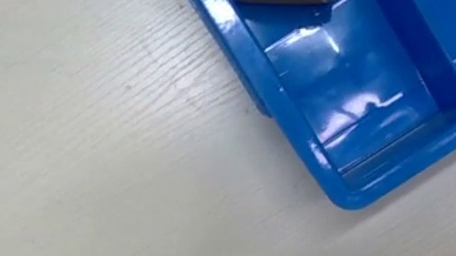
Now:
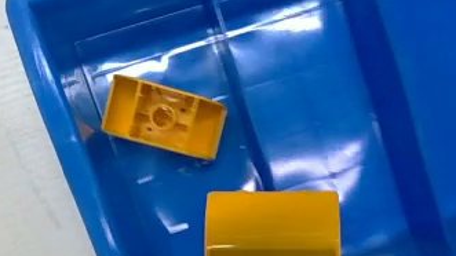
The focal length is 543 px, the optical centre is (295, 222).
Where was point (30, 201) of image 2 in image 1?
[172, 92]
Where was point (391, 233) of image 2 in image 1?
out of view
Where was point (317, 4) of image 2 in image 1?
out of view
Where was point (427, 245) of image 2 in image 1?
out of view
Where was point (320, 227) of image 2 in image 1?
moved
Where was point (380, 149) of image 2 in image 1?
out of view
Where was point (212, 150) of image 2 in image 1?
out of view
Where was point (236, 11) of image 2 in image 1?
out of view
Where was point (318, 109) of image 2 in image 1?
out of view
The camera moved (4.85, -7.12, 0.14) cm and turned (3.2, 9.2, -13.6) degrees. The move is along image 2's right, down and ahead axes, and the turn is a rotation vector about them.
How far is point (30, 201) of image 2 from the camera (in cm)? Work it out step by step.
Same point in image 1: (172, 92)
Lens distortion: small
With the camera's turn undone = (172, 92) rotated by (-3.2, -9.2, 13.6) degrees = (112, 82)
Disparity in y = 82 − 201 = -119 px
Pixels from centre = 82 − 222 = -140 px
Depth = (focal length × move down − pixels from centre × move ahead) ÷ disparity = (543 × (-7.12) − (-140) × 0.14) ÷ (-119) = (-3866.16 − (-19.6)) ÷ (-119) = -3846.56 ÷ (-119) = 32.3 cm
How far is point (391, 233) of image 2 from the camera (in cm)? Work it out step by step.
Same point in image 1: out of view, so can't triangulate
Estimated depth ≈ 35.7 cm
